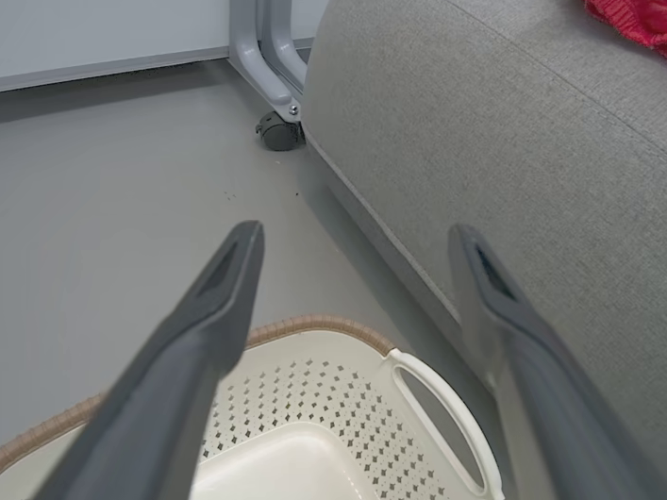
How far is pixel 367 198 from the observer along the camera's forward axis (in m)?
0.485

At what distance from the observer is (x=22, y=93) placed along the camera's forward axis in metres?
0.684

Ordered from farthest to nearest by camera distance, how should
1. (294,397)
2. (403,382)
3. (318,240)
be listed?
(318,240)
(294,397)
(403,382)

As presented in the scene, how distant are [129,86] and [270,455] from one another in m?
0.616

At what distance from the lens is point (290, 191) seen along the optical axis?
0.656 meters

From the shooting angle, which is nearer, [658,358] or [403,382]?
[658,358]

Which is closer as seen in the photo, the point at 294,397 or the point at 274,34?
the point at 294,397

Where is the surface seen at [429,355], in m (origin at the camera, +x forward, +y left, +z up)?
(0.529, -0.111, -0.117)

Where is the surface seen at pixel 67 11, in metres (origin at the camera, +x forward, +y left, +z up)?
(0.570, 0.343, 0.308)

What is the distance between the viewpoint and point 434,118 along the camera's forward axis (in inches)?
14.64

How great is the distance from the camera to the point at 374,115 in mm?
430

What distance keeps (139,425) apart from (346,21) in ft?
1.497

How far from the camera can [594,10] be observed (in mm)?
321

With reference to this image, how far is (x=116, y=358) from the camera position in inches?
18.34

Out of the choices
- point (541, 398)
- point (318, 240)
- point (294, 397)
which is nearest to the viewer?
point (541, 398)

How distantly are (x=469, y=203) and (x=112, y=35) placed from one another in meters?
0.558

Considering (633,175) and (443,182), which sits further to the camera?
(443,182)

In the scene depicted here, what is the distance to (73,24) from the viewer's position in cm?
58.6

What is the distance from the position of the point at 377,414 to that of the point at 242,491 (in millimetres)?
136

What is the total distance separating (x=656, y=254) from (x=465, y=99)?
0.554 feet

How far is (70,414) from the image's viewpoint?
28.0 cm

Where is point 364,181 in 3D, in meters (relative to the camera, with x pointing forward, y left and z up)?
(0.477, -0.034, 0.073)

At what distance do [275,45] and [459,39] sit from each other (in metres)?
0.477
